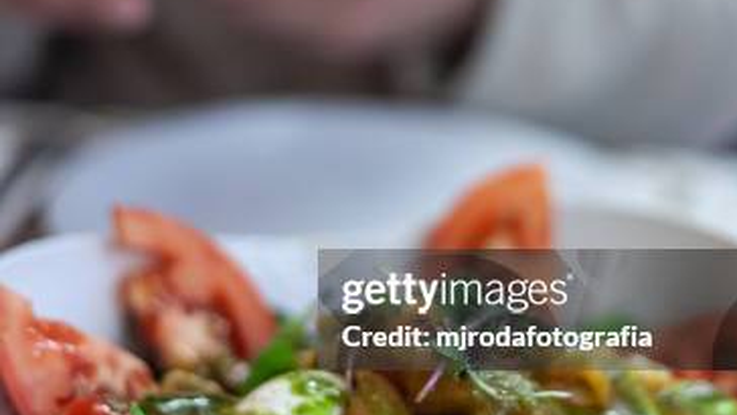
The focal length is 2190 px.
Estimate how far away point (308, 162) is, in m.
1.02
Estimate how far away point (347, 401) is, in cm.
59.0
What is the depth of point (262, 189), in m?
0.98
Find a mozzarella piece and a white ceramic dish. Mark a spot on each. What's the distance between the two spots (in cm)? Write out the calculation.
Mozzarella piece: at (298, 405), depth ≈ 58.4 cm
White ceramic dish: at (302, 164), depth ≈ 101.7 cm
Difference in the image plane ≈ 5.6 cm
Depth difference = 101.7 - 58.4 = 43.3 cm
Total distance = √(difference in the image plane² + depth difference²) = √(5.6² + 43.3²) = 43.7 cm
